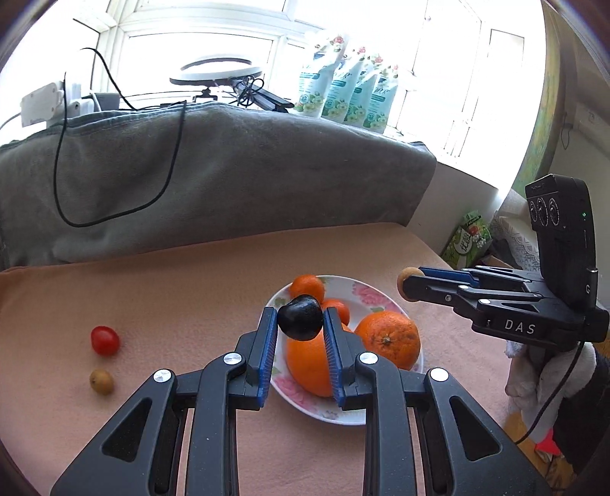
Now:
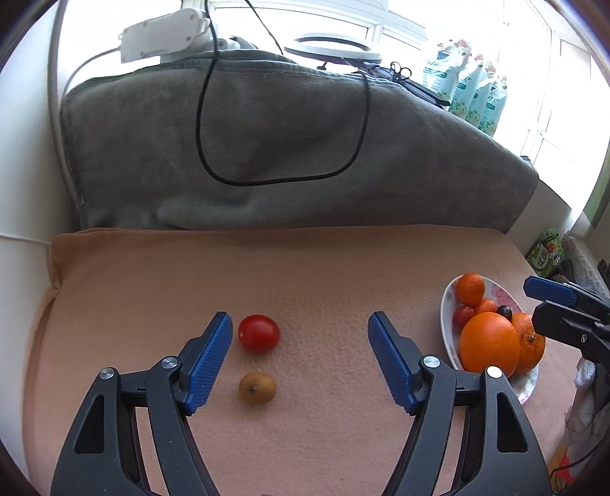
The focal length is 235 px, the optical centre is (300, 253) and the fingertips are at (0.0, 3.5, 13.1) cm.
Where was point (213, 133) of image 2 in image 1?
[69, 186]
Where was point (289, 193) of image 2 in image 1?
[130, 224]
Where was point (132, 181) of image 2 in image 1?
[33, 227]
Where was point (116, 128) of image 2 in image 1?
[17, 188]
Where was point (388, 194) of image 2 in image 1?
[214, 209]
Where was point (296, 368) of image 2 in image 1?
[132, 369]
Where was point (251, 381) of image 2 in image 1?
[93, 375]
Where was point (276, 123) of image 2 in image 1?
[105, 171]
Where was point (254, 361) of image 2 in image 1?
[103, 362]
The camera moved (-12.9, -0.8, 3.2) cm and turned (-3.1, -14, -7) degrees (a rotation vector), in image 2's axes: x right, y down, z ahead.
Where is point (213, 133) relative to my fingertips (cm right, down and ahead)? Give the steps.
In image 1: (69, 186)
Lens distortion: too large to triangulate
Estimated depth ~ 18.2 cm
Right of the camera ~ -7.9 cm
Down from the camera ~ -10.8 cm
Offset = (right, down, depth) - fingertips = (-7.9, -10.8, 18.2) - (0.0, 3.5, 13.1) = (-7.9, -14.3, 5.1) cm
Would closing now pinch that exact spot? no
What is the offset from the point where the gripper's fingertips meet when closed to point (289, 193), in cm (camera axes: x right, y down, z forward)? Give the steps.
In image 1: (130, 224)
Lens distortion: too large to triangulate
Estimated depth ~ 23.9 cm
Right of the camera = (x - centre x) * depth / focal length = (289 - 300) * 23.9 / 235 = -1.1 cm
Down from the camera = (y - centre y) * depth / focal length = (193 - 253) * 23.9 / 235 = -6.1 cm
Offset = (right, down, depth) - fingertips = (-1.1, -6.1, 23.9) - (0.0, 3.5, 13.1) = (-1.1, -9.6, 10.8) cm
Would closing now pinch that exact spot? no
